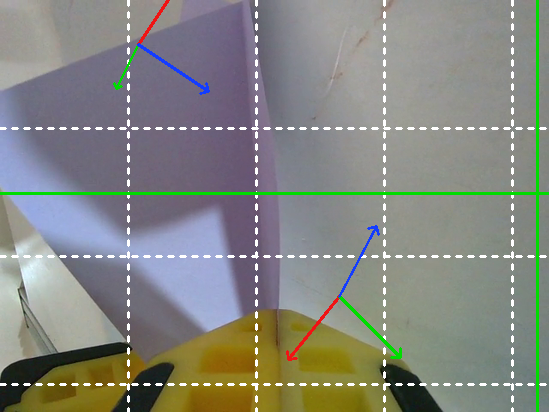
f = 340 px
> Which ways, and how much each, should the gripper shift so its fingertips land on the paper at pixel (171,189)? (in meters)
left 0.033 metres, up 0.030 metres, forward 0.026 metres
